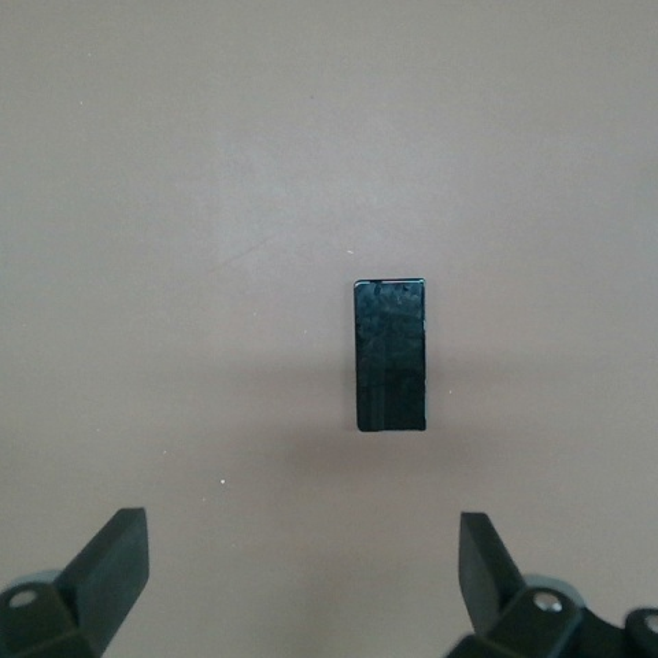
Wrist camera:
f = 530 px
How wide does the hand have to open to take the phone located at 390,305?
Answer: I'd estimate 6.9cm.
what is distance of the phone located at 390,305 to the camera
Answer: It's about 53.4cm away.
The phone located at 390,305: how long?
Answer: 15.2cm end to end.
